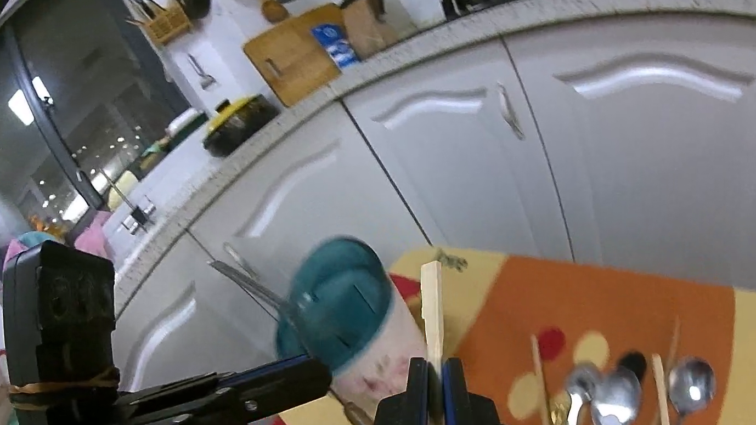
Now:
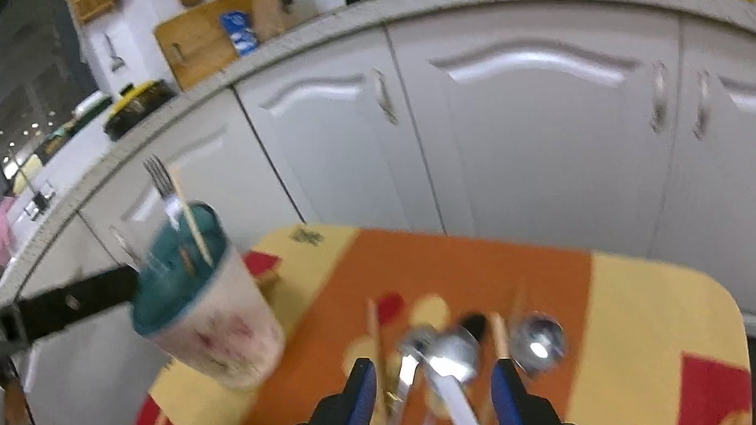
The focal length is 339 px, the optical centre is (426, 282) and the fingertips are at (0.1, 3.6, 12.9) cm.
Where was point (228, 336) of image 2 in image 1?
[393, 378]
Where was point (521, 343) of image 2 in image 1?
[679, 385]
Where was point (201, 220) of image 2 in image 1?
[353, 256]
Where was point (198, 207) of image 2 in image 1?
[349, 242]
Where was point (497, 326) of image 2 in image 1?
[657, 367]
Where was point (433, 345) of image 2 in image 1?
[598, 385]
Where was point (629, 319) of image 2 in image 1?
out of view
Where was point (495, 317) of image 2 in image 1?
[655, 358]
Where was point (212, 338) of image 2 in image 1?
[377, 382]
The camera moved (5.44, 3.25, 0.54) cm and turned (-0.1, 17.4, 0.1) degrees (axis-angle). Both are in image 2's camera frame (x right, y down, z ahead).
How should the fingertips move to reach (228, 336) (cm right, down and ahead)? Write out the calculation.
Same point in image 1: (393, 378)
Lens distortion: too large to triangulate
Estimated depth ~ 23.6 cm
Right of the camera ~ -15.9 cm
Down from the camera ~ 4.4 cm
Offset = (right, down, depth) - fingertips = (-15.9, 4.4, 23.6) - (0.1, 3.6, 12.9) = (-16.0, 0.8, 10.7) cm
Is that point where the fingertips would close? no
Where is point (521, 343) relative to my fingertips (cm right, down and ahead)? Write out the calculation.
Same point in image 1: (679, 385)
Lens distortion: too large to triangulate
Estimated depth ~ 23.1 cm
Right of the camera ~ 6.7 cm
Down from the camera ~ 4.3 cm
Offset = (right, down, depth) - fingertips = (6.7, 4.3, 23.1) - (0.1, 3.6, 12.9) = (6.6, 0.7, 10.2) cm
Is that point where the fingertips would close? no
